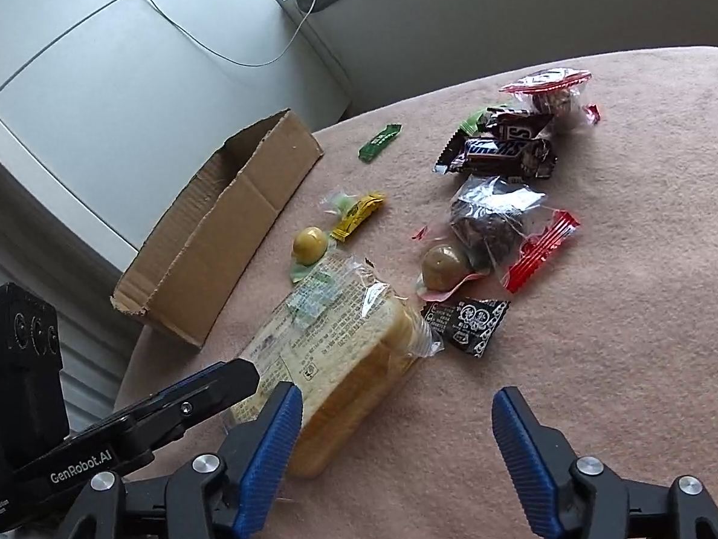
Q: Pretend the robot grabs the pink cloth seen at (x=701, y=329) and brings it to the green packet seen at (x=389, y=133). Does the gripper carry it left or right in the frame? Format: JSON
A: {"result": "left"}
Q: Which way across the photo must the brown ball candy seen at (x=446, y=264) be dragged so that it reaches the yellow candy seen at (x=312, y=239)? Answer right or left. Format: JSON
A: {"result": "left"}
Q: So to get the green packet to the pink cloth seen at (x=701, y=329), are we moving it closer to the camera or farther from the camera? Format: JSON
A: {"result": "closer"}
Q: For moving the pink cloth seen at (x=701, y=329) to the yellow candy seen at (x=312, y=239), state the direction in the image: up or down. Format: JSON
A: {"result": "up"}
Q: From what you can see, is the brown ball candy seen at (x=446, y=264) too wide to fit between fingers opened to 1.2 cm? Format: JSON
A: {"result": true}
